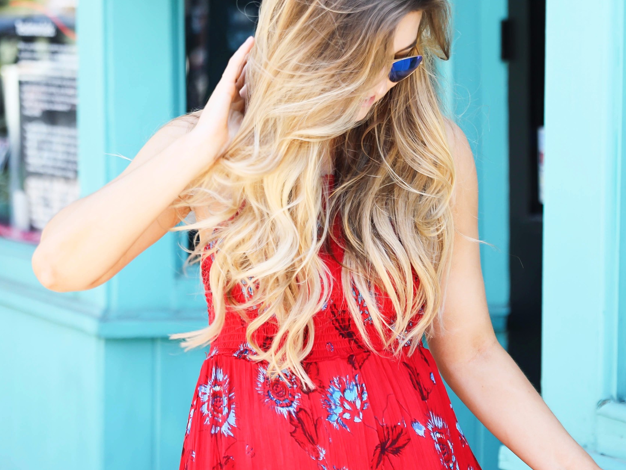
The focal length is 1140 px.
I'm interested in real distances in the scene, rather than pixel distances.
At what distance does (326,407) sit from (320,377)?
0.17ft

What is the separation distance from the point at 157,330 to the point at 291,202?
6.41 ft

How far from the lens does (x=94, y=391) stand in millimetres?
3679

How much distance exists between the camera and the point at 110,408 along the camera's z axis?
3666mm

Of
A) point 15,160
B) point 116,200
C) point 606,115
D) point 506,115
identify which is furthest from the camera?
point 15,160

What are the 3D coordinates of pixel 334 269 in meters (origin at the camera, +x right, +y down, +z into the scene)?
(0.03, 0.05, 1.82)

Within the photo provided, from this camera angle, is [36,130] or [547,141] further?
[36,130]

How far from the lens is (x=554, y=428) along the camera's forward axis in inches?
71.3

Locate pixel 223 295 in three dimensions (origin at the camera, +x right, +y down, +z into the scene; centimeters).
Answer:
(-14, 10, 180)

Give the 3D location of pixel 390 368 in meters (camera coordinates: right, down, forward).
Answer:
(0.12, 0.21, 1.80)

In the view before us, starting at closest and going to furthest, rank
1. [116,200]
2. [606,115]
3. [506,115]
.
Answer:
[116,200] → [606,115] → [506,115]

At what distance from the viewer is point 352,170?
6.22 ft

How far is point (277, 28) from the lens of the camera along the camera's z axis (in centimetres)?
173

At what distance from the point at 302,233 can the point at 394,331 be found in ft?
0.69

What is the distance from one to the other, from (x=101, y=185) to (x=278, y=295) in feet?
6.73

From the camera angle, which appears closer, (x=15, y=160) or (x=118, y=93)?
(x=118, y=93)

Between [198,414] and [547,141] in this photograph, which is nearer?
[198,414]

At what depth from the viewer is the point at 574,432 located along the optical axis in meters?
2.57

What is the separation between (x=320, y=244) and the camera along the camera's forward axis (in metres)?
1.77

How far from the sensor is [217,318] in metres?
1.80

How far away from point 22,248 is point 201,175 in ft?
8.43

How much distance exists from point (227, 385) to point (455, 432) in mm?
368

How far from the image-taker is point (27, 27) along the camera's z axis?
4.08 meters
